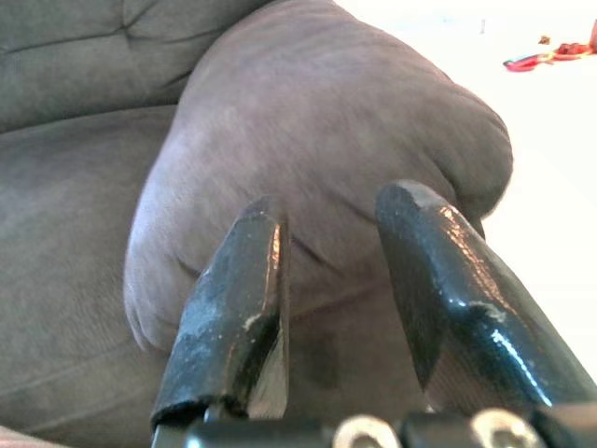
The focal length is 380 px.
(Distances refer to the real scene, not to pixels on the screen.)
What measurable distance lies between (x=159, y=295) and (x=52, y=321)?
5.87 inches

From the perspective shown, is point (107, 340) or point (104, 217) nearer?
point (107, 340)

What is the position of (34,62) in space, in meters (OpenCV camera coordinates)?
(-0.460, -0.266, 0.653)

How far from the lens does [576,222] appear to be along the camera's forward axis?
2.867 ft

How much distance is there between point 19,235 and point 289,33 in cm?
32.7

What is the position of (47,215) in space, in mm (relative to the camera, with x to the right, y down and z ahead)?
(-252, 0, 373)

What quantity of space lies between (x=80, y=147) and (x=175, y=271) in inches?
14.73

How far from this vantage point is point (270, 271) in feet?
0.21

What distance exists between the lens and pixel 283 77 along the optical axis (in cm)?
25.8

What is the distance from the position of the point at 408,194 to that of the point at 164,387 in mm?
63

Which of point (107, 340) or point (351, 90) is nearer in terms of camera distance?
point (351, 90)

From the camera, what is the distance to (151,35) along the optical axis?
636mm

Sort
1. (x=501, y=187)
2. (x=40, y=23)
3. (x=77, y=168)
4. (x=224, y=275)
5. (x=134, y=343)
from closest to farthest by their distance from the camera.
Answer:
(x=224, y=275), (x=501, y=187), (x=134, y=343), (x=77, y=168), (x=40, y=23)

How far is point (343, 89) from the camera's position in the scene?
21.7 cm

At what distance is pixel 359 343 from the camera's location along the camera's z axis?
11.84 inches

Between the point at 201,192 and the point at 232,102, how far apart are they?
0.08 m

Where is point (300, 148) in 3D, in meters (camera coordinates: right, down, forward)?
(0.001, -0.035, 0.197)

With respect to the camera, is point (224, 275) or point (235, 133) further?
point (235, 133)

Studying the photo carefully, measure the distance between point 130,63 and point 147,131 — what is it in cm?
19.8

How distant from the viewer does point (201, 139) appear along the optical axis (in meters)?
0.24

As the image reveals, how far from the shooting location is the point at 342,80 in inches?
8.87

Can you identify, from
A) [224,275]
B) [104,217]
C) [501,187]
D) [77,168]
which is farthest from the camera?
[77,168]

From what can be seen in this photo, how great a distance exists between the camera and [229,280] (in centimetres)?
6.3
